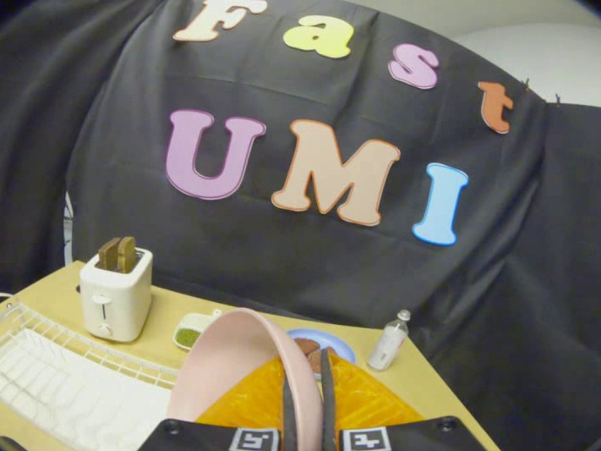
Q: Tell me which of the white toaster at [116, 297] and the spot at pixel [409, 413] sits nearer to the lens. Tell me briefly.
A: Looks like the spot at pixel [409, 413].
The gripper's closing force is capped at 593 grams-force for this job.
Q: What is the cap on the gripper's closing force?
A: The closing force is capped at 593 grams-force.
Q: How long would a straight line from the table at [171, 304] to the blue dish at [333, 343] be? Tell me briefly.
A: roughly 46.5 cm
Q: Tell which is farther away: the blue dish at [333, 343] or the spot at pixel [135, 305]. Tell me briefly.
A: Looks like the blue dish at [333, 343].
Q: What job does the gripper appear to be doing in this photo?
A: Moving a pink bowl
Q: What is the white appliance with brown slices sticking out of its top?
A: A toaster
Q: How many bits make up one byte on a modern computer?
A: One byte is made up of eight bits.
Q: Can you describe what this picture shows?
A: A gripper with orange fingers holds a pink bowl over a yellow table with a toaster, a white rack, dishes and a bottle, in front of a black cloth with colourful letters spelling "Fast UMI".
